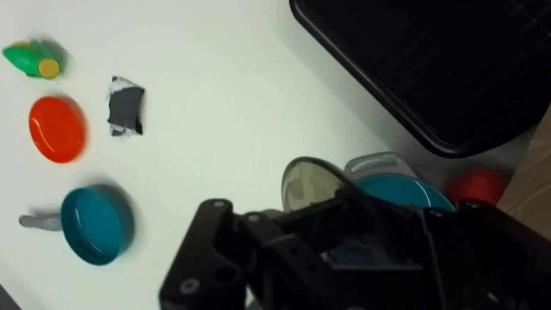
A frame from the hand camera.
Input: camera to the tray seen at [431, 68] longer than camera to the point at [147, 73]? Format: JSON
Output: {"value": false}
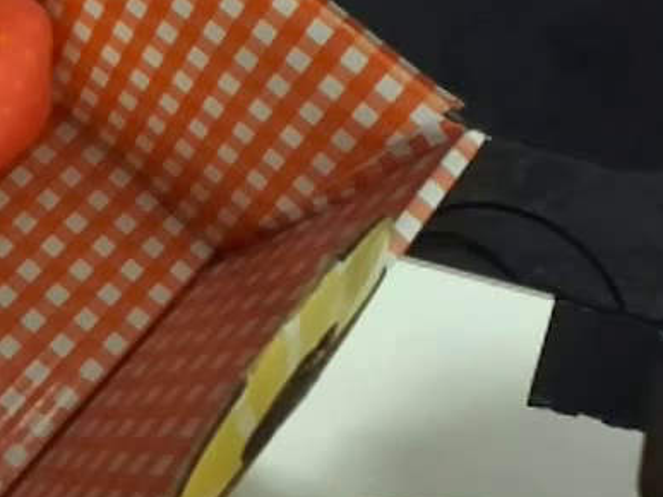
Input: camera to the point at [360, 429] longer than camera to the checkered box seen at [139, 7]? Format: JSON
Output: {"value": true}
